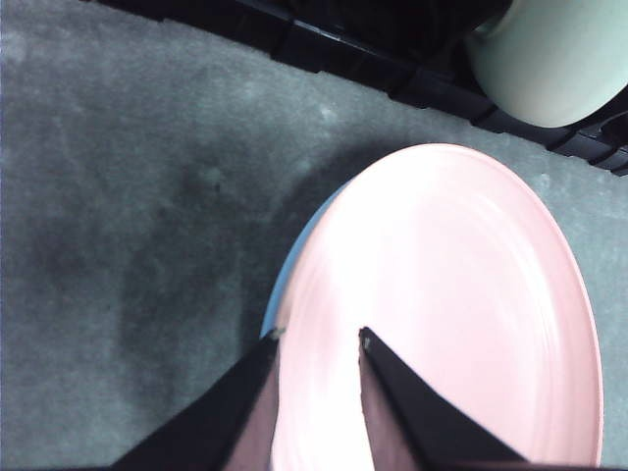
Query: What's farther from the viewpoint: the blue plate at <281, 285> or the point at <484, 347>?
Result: point at <484, 347>
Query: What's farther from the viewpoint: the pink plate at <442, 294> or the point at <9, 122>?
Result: pink plate at <442, 294>
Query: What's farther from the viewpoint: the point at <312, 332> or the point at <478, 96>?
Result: point at <478, 96>
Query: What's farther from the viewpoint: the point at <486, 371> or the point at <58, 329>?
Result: point at <486, 371>
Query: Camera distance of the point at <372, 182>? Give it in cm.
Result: 17.8
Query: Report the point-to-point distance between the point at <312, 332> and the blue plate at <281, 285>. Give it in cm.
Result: 2.6
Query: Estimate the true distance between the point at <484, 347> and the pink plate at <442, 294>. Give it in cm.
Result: 4.2
